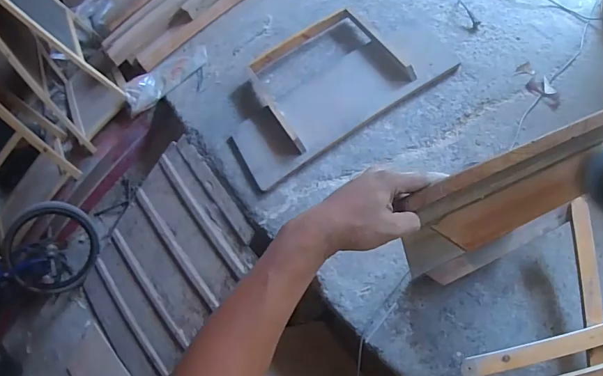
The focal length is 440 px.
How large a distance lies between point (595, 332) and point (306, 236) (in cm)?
85.9

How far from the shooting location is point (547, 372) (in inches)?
36.29

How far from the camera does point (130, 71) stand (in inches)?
74.18

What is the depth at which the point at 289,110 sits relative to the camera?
4.803 ft

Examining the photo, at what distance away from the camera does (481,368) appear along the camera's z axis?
0.890 meters

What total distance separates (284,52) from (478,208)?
1323 millimetres

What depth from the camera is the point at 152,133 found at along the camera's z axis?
2.015 m

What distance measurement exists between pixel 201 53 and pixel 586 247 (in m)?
1.633

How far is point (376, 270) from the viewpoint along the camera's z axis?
117.7 centimetres

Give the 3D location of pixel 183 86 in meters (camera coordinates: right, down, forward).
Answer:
(-0.517, -0.424, 1.768)

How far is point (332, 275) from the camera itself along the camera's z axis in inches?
47.92

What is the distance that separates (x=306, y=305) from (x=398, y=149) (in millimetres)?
591

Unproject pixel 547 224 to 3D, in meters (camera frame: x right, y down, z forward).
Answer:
(0.621, 0.087, 0.977)

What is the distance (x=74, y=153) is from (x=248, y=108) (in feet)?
3.325

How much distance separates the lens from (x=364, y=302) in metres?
1.149

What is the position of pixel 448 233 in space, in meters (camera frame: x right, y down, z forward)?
(0.166, 0.051, 0.469)

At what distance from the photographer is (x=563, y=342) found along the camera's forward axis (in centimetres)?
82.6

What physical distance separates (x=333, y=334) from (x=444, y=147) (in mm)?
713
